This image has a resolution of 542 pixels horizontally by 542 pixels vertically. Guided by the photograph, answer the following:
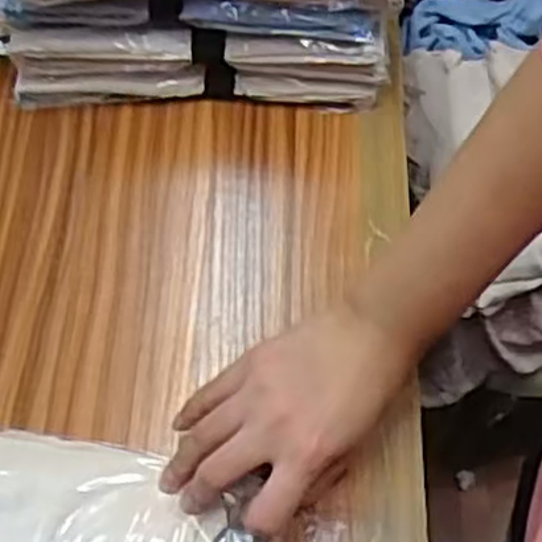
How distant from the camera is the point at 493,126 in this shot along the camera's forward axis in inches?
16.16

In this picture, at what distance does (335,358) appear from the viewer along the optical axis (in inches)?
17.86

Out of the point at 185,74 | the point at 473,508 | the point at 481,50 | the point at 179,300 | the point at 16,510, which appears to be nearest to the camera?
the point at 16,510

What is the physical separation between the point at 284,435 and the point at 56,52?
0.316 m

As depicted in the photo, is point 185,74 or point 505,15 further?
point 505,15

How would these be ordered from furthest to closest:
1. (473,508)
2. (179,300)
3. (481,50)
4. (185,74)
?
(473,508) → (481,50) → (185,74) → (179,300)

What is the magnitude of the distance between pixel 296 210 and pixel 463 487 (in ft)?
3.018

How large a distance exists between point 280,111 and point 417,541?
0.990 feet

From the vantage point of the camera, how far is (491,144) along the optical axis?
410mm

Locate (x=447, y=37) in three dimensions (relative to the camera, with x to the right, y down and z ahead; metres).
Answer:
(0.213, -0.281, 1.033)

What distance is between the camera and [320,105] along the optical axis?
62.0 cm

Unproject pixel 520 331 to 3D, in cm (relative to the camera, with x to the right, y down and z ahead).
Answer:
(26.7, 6.4, 94.1)

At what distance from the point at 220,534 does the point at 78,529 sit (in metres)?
0.072

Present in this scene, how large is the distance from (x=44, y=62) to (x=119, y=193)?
0.105 metres

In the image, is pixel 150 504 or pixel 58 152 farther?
pixel 58 152

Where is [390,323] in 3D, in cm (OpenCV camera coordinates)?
(6.2, 2.7, 45.8)

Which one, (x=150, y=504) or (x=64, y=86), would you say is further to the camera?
(x=64, y=86)

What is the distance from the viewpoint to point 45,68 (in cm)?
60.8

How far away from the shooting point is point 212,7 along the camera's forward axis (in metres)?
0.571

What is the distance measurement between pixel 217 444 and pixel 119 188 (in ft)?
0.707

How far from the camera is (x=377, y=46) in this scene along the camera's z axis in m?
0.580

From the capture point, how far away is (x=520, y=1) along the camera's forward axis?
3.431 ft

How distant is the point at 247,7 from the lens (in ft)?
1.856
